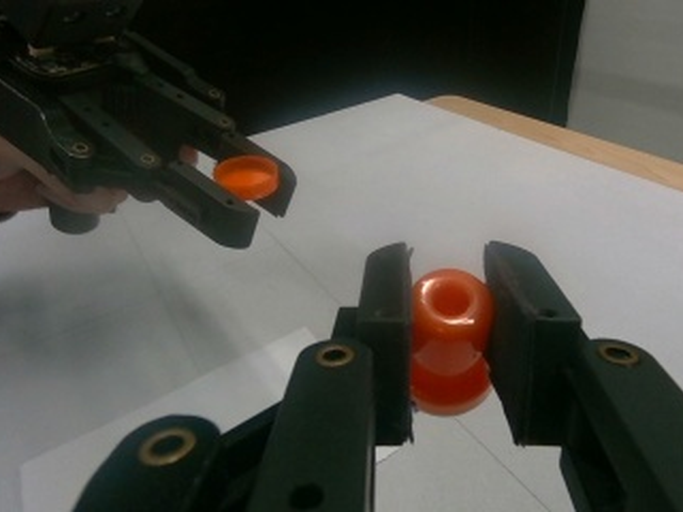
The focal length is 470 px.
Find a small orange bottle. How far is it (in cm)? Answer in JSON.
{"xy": [453, 299], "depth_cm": 9.4}
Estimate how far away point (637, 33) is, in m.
1.469
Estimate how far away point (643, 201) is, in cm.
38.9
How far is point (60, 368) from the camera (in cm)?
27.1
